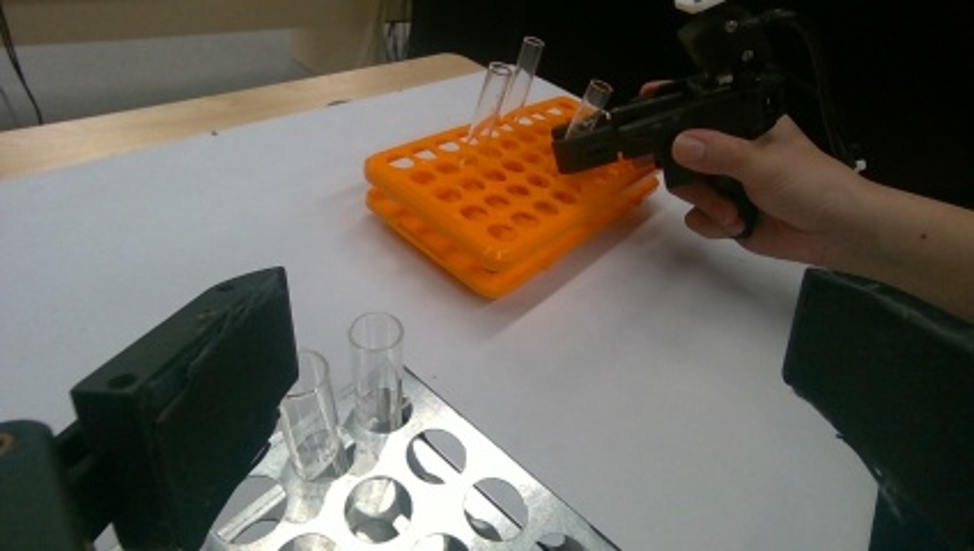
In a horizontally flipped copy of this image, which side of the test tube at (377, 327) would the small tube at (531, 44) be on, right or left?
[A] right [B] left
[B]
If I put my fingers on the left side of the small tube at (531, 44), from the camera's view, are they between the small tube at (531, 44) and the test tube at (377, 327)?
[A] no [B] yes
[B]
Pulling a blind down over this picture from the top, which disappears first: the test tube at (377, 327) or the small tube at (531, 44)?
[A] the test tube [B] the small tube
[B]
